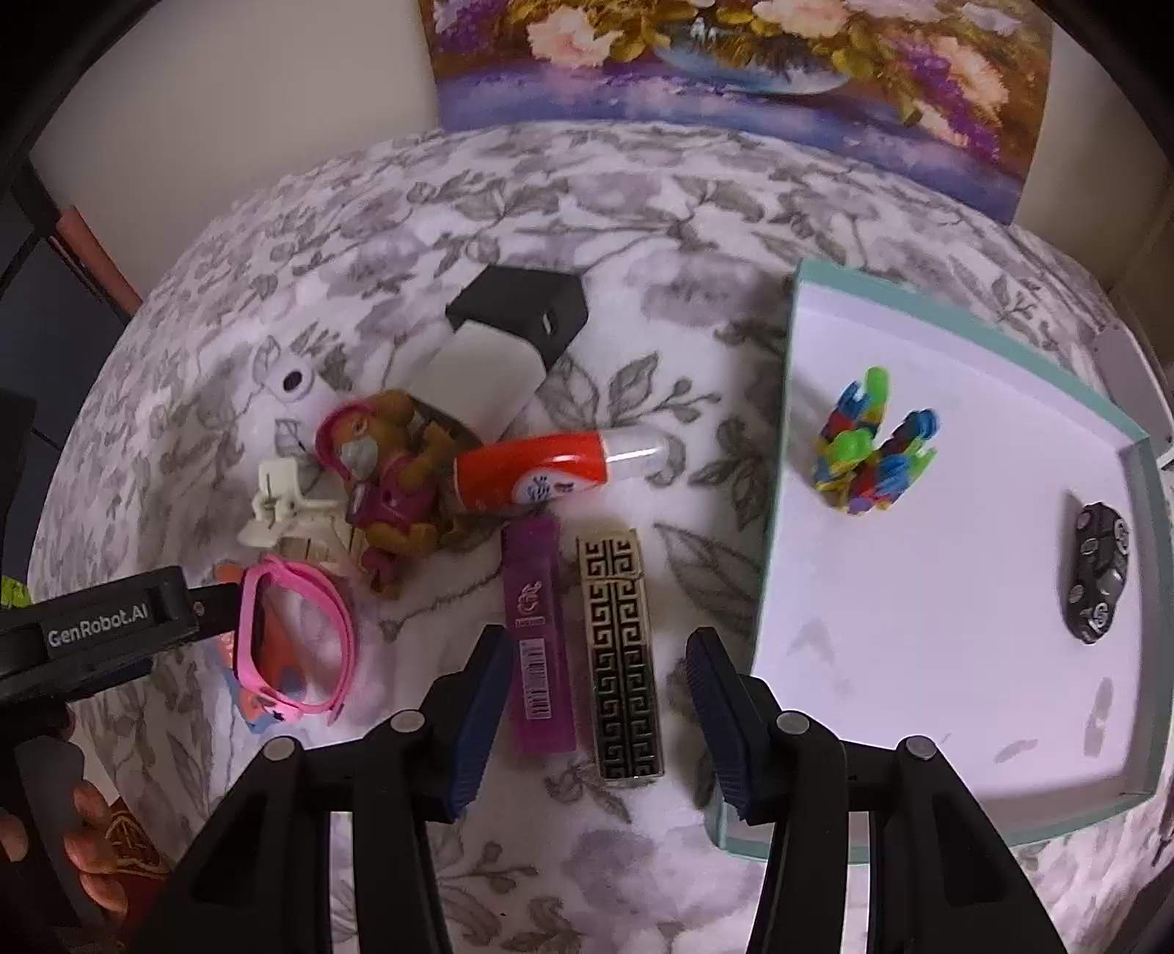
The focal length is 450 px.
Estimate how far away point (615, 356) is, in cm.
18.9
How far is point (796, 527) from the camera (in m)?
0.152
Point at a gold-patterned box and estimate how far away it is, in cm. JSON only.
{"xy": [625, 720], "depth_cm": 12.5}
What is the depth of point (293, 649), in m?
0.154
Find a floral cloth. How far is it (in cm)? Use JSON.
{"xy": [682, 230], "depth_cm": 22.0}
